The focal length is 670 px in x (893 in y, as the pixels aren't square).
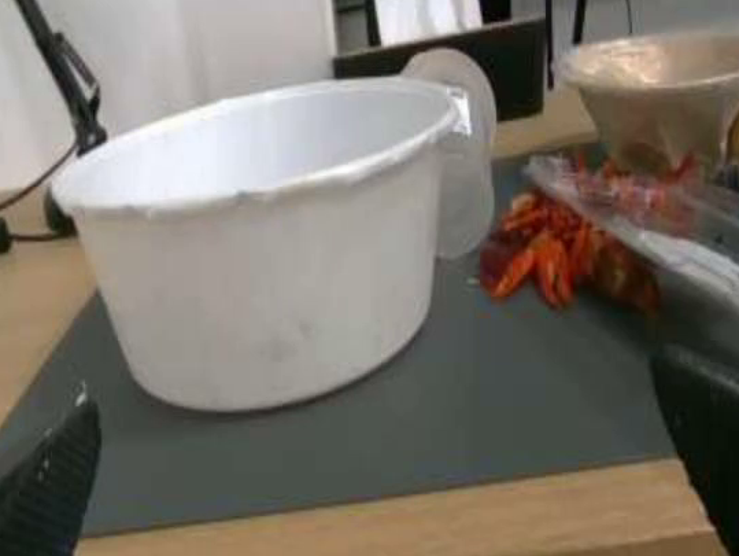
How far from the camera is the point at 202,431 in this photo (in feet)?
1.06

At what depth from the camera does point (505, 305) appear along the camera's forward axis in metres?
0.39

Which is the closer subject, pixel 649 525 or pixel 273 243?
pixel 649 525

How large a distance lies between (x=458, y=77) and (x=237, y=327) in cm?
28.1

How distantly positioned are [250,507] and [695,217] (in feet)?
0.93

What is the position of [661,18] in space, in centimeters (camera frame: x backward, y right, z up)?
(-292.4, 121.0, 80.4)

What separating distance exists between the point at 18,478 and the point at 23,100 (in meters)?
0.85

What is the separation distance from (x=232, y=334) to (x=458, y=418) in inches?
4.29

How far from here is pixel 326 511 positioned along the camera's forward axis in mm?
267

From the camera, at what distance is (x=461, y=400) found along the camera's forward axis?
319 millimetres

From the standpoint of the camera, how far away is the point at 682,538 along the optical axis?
0.777 ft

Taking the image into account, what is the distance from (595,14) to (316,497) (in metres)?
2.91

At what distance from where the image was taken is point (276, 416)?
32.7 centimetres

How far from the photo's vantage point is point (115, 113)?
83.4 cm

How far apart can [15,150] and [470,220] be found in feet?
2.17

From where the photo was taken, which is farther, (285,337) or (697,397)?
(285,337)

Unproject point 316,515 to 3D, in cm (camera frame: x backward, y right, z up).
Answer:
(-26.6, -2.2, -7.3)

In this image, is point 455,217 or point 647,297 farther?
point 455,217

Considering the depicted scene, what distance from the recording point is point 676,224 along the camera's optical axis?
39.8 cm

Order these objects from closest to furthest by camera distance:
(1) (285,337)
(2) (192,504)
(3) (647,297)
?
(2) (192,504) → (1) (285,337) → (3) (647,297)

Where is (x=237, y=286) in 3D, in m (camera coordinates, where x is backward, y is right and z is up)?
(-0.300, -0.060, -0.003)

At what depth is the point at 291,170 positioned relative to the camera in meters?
0.49

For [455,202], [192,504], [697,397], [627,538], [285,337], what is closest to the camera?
[697,397]
